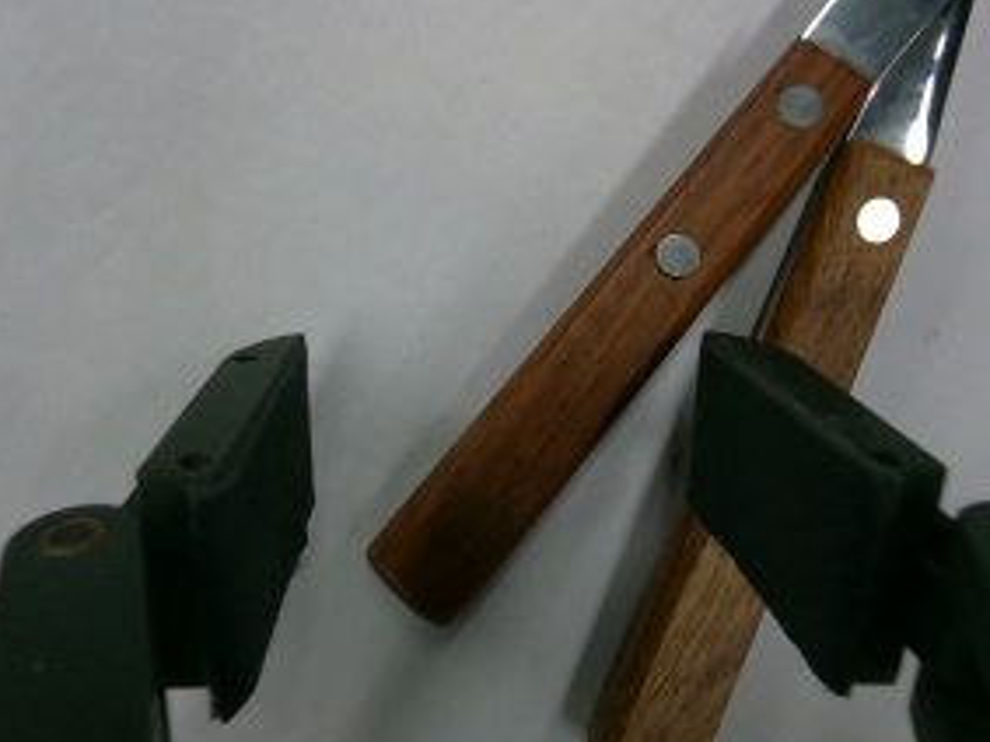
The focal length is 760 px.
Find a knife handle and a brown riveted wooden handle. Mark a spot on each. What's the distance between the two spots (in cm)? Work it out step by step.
Knife handle: pixel (446, 540), depth ≈ 10.8 cm
Brown riveted wooden handle: pixel (676, 663), depth ≈ 11.0 cm
Offset in the image plane ≈ 3.8 cm
Depth offset = 11.0 − 10.8 = 0.2 cm
Straight-line distance = √(offset in the image plane² + depth offset²) = √(3.8² + 0.2²) = 3.8 cm
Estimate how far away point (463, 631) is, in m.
0.116
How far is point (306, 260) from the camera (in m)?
0.115
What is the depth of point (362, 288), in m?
0.115
